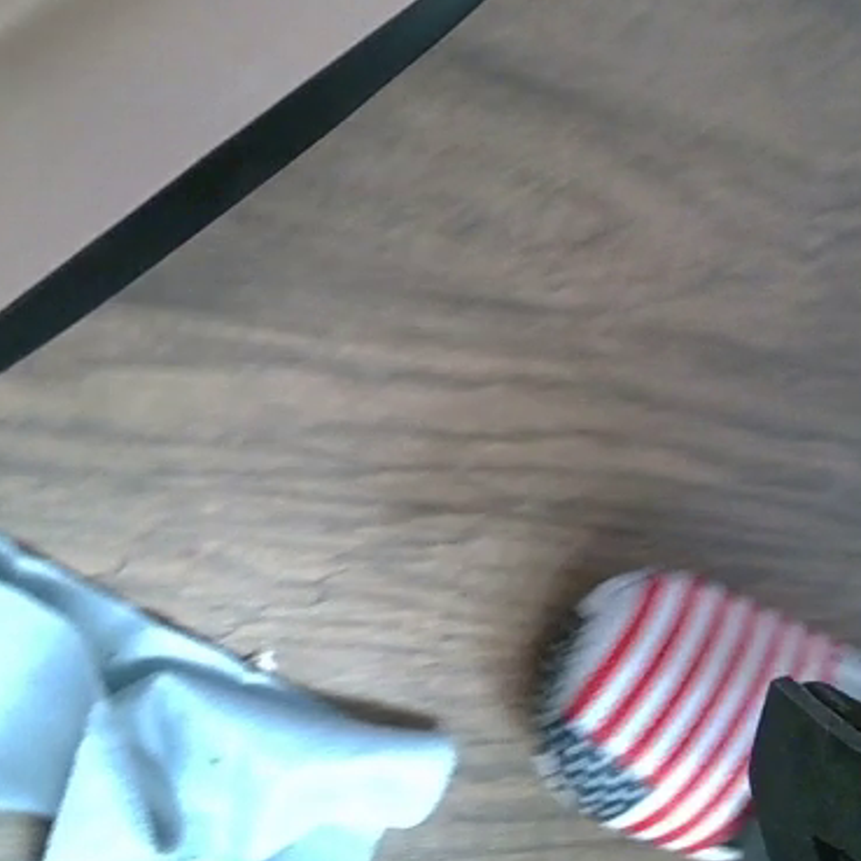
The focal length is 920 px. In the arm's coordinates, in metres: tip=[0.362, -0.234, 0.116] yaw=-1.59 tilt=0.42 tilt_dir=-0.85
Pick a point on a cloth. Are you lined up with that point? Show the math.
Cloth: pixel (173, 757)
Where the gripper would land: (192, 501)
Offset right in the image ~ -0.007 m
Offset up in the image ~ -0.054 m
Image right, in the arm's axes = (cos(yaw), sin(yaw)) = (cos(-1.59), sin(-1.59)) = (-0.019, -1.000)
Image up, in the arm's axes = (-sin(yaw), cos(yaw)) = (1.000, -0.019)
Move = offset right * image right + offset up * image up = -0.007 * (-0.019, -1.000) + (-0.054) * (1.000, -0.019) = (-0.054, 0.008) m
Goal = tip + move = (0.362, -0.234) + (-0.054, 0.008) = (0.308, -0.226) m
Length of the move = sqrt((-0.054)**2 + 0.008**2) = 0.055 m
Lined up (within 0.02 m)? 0.055 >= 0.02, so no
